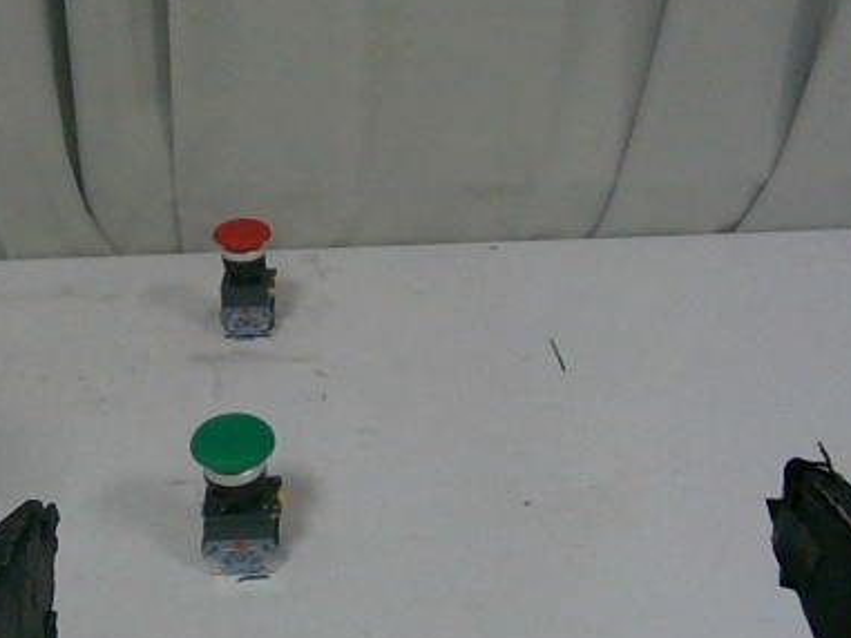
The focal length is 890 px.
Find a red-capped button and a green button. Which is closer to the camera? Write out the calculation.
Red-capped button: at (237, 237), depth ≈ 57.8 cm
Green button: at (233, 445), depth ≈ 39.5 cm
Depths: 39.5 < 57.8
Closer to the camera: green button
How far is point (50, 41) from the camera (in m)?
0.597
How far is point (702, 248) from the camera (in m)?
0.706
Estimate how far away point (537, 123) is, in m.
0.649
